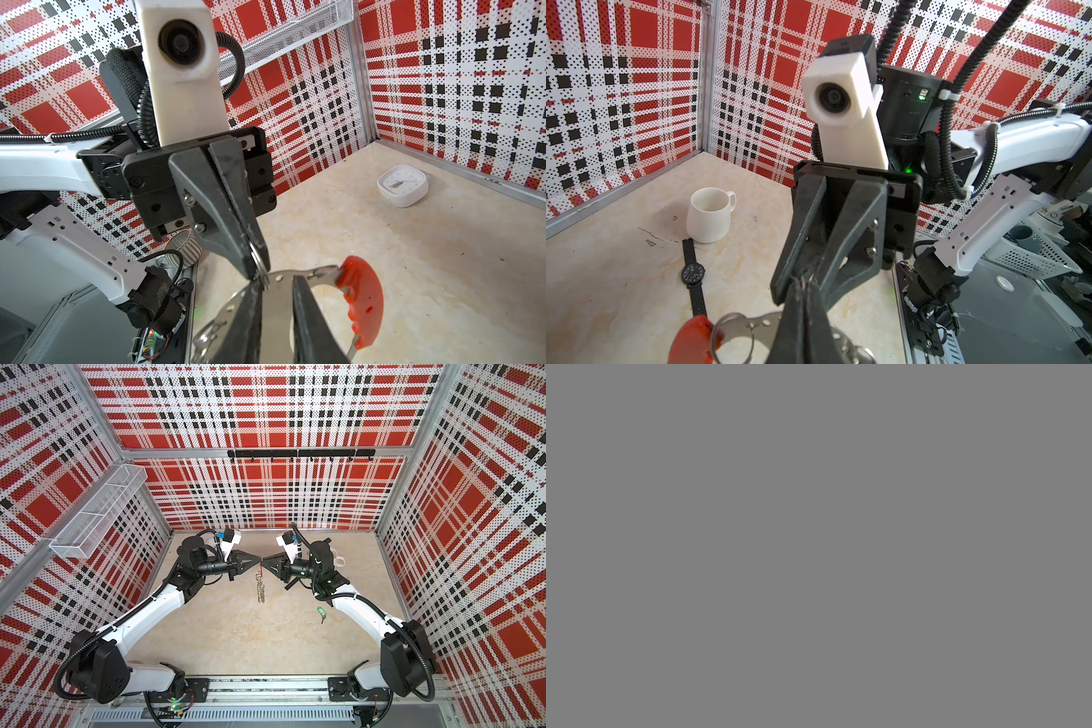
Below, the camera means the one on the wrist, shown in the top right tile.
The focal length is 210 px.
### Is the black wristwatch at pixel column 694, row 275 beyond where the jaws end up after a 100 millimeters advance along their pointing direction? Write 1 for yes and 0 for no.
1

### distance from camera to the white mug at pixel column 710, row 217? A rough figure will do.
It's roughly 439 millimeters from the lens.

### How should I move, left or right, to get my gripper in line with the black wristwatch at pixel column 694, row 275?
Left!

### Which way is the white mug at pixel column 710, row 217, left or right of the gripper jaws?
Left, I think.

